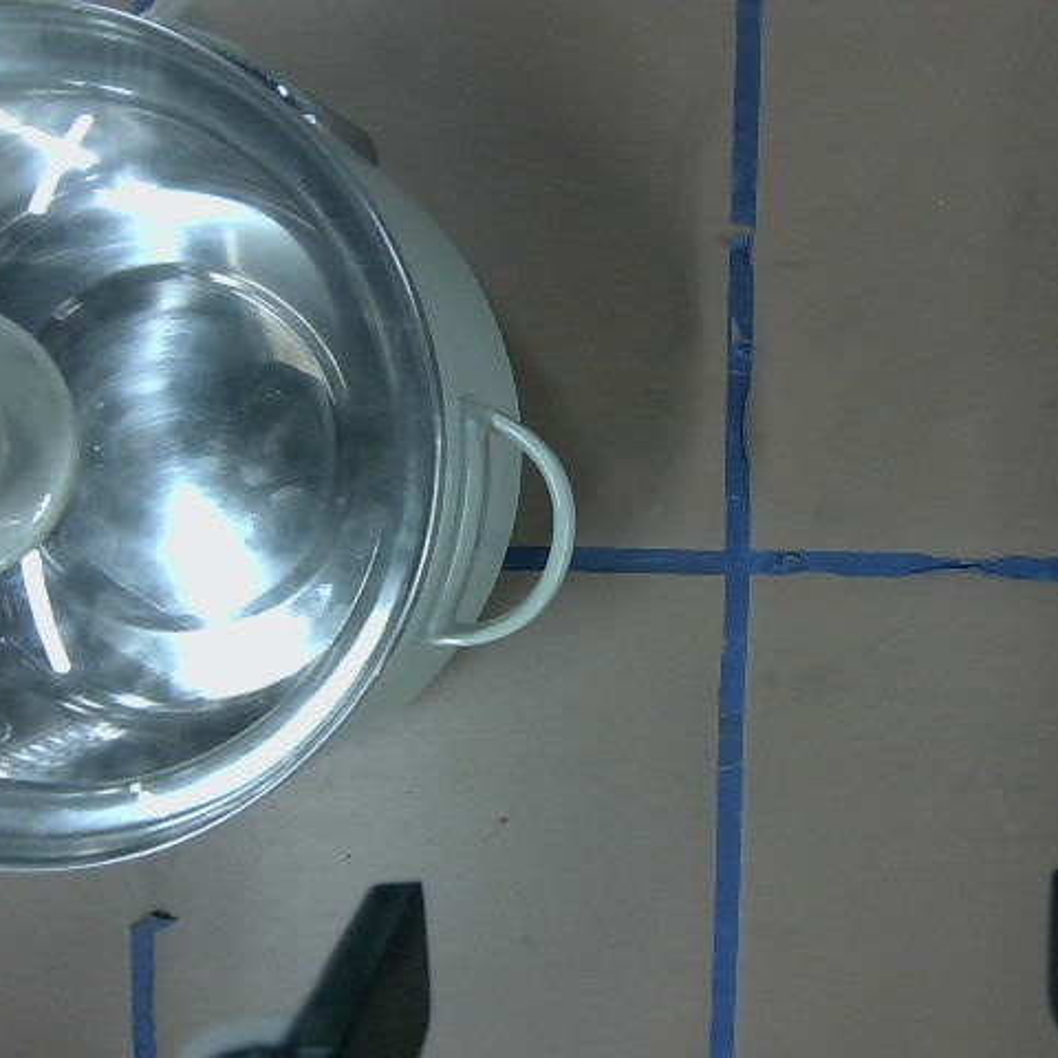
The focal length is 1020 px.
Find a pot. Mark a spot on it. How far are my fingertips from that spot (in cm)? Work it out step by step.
Where the fingertips would meet: pixel (732, 905), depth: about 16.0 cm
Pot: pixel (236, 439), depth: about 35.7 cm
Forward = object depth - fingertip depth = 35.7 - 16.0 = 19.7 cm
Right of the fingertips: about -16.0 cm
Down from the fingertips: about -8.9 cm
Distance = sqrt(forward^2 + right^2 + down^2) = sqrt(19.7^2 + (-16.0)^2 + (-8.9)^2) = 26.9 cm
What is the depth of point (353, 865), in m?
0.422
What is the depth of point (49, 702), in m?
0.333
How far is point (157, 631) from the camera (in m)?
0.357
